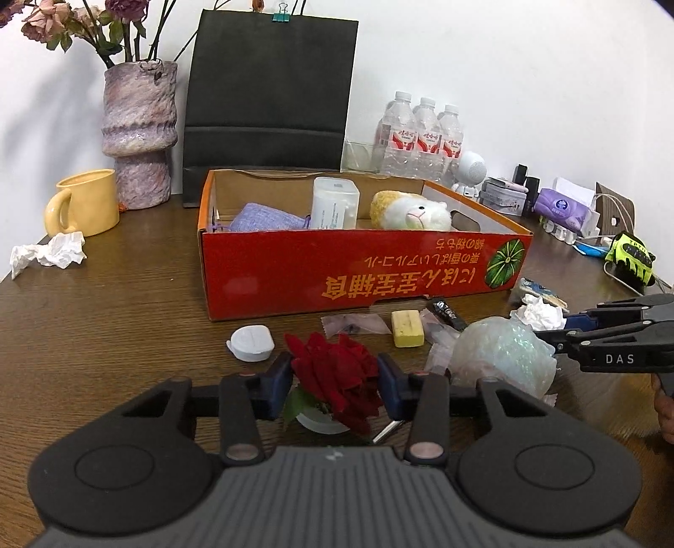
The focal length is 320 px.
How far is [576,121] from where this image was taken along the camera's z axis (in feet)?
2.405

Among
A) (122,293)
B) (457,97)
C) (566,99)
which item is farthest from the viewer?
(566,99)

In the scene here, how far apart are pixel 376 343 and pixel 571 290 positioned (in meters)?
0.342

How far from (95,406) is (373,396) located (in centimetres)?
16.5

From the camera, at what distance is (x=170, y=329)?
0.213 meters

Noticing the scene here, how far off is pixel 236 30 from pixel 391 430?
0.536m

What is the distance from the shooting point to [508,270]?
31.3cm

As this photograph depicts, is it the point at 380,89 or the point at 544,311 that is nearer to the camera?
the point at 544,311

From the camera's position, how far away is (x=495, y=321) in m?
0.163

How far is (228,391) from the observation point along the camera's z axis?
0.281 ft

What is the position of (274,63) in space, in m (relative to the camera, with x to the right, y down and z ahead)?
(-0.094, -0.336, 0.396)

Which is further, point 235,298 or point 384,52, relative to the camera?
point 384,52

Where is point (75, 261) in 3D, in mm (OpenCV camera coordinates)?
(-284, -23, 257)

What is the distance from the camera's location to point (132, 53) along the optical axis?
11.93 inches

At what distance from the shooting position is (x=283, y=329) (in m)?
0.231

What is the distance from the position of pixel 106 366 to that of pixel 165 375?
0.048 meters

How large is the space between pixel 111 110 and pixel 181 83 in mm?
148

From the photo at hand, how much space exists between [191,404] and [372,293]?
0.194 m

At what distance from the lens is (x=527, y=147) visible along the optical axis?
2.416 ft

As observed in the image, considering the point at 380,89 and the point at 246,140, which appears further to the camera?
the point at 380,89

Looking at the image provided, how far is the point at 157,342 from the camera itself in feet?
0.649

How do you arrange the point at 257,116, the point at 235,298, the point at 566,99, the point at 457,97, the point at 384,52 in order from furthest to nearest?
the point at 566,99 > the point at 457,97 > the point at 384,52 > the point at 257,116 > the point at 235,298

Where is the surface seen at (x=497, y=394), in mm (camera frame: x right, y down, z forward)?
(50, 35, 84)
